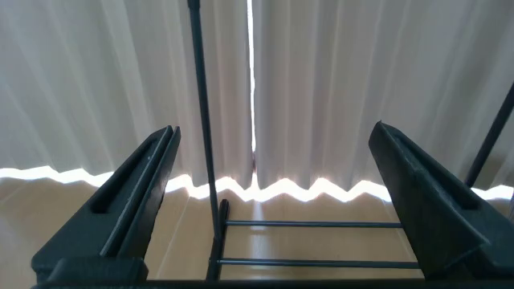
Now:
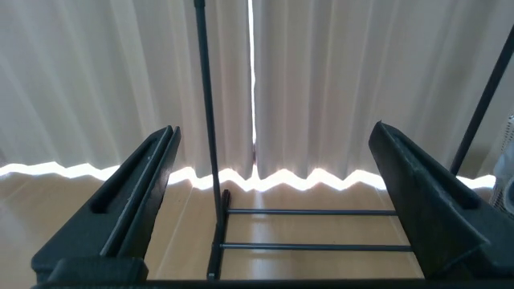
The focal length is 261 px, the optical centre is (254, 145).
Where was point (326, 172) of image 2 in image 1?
[330, 183]
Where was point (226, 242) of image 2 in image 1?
[223, 258]
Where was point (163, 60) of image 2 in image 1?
[158, 63]
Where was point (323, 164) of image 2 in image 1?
[326, 174]
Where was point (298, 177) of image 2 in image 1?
[300, 187]
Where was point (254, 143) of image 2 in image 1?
[253, 150]
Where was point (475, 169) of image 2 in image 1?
[489, 180]
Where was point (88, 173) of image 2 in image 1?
[82, 179]
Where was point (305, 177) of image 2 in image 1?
[308, 188]
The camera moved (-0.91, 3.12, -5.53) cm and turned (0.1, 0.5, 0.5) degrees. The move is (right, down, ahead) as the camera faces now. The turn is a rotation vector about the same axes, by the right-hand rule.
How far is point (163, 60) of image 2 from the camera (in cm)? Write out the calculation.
Match in image 1: (158, 63)
Lens distortion: small
Corrected for the turn = (158, 63) rotated by (-0.1, -0.5, -0.5) degrees = (155, 64)
Disparity in x = 155 - 163 = -8 px, too small to triangulate
Depth by eye ≈ 94.7 cm
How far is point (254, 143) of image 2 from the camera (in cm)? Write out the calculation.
Match in image 1: (253, 150)
Lens distortion: small
Corrected for the turn = (253, 150) rotated by (-0.1, -0.5, -0.5) degrees = (251, 150)
Disparity in y = 150 - 143 = 7 px, too small to triangulate
Depth by eye ≈ 109.4 cm
